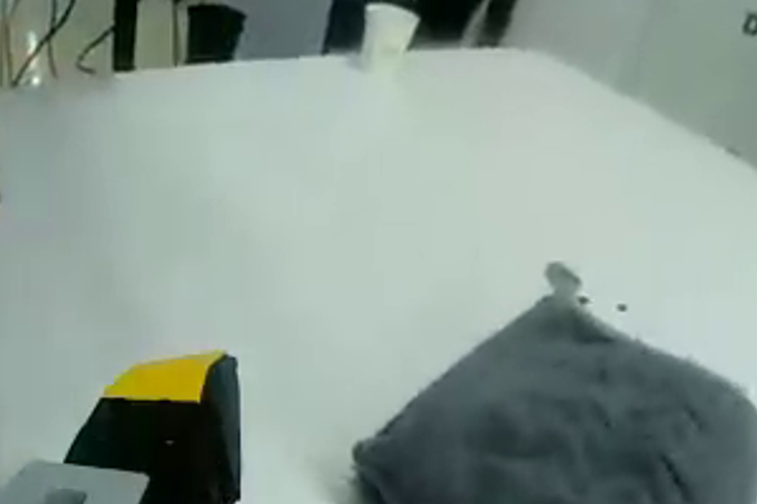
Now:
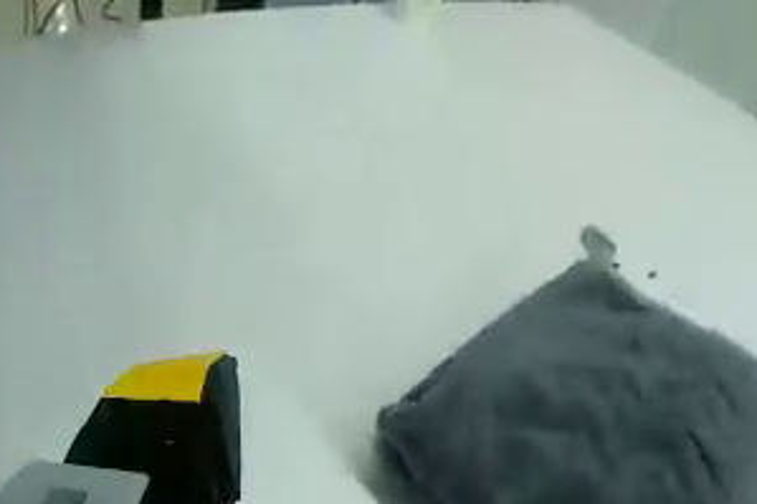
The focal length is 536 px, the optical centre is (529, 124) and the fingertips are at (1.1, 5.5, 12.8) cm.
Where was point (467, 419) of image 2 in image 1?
[440, 451]
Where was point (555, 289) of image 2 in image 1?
[523, 325]
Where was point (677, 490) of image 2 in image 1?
out of view
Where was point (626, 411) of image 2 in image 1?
[596, 439]
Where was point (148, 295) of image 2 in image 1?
[130, 332]
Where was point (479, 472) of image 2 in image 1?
[454, 500]
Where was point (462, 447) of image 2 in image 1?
[435, 476]
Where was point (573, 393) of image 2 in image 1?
[543, 423]
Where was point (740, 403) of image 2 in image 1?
[711, 426]
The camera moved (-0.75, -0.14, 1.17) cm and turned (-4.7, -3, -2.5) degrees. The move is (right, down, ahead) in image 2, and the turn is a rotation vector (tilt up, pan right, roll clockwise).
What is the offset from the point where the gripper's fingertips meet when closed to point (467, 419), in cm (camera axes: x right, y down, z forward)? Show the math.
Match in image 1: (440, 451)
Lens distortion: too large to triangulate
Depth by eye ≈ 19.5 cm
Right of the camera ≈ -2.5 cm
Down from the camera ≈ 12.1 cm
From the fingertips = (right, down, depth) - fingertips = (-2.5, 12.1, 19.5) - (1.1, 5.5, 12.8) = (-3.6, 6.6, 6.7) cm
Would closing now pinch that exact spot? no
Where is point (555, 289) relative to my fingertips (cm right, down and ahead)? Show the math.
Match in image 1: (523, 325)
Lens distortion: too large to triangulate
Depth by eye ≈ 28.9 cm
Right of the camera ≈ 1.5 cm
Down from the camera ≈ 9.3 cm
From the fingertips = (right, down, depth) - fingertips = (1.5, 9.3, 28.9) - (1.1, 5.5, 12.8) = (0.4, 3.8, 16.1) cm
Would closing now pinch that exact spot? no
